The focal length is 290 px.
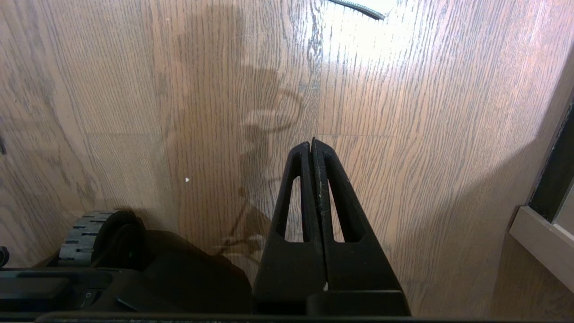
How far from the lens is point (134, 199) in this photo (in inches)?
20.42

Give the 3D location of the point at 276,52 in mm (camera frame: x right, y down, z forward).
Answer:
(-14, -153, 417)

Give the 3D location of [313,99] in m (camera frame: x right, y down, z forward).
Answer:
(0.041, -0.091, 0.442)

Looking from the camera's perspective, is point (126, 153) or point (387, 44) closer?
point (387, 44)

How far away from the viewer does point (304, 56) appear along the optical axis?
418mm

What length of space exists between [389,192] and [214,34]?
37.6 cm

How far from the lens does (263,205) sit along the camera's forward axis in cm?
51.6

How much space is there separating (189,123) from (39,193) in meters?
0.32

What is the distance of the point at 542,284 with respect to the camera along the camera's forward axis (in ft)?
1.85

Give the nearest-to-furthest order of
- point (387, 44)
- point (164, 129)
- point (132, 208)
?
1. point (387, 44)
2. point (164, 129)
3. point (132, 208)

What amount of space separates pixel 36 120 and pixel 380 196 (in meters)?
0.58

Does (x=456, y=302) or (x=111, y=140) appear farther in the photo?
(x=456, y=302)

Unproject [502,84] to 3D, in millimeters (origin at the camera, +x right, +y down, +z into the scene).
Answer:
(320, -109, 419)

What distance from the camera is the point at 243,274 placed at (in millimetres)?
575

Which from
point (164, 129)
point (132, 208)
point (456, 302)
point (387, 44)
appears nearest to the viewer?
point (387, 44)

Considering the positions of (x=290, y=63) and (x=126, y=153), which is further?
(x=126, y=153)

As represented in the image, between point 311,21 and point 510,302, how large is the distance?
675 millimetres

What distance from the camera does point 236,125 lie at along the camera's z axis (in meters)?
0.46

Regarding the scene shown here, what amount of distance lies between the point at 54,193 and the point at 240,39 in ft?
1.43

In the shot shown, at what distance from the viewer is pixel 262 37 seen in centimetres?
40.9

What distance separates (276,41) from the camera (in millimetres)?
411

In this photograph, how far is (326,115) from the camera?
45.1 cm

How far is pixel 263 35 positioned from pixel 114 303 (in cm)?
39.3
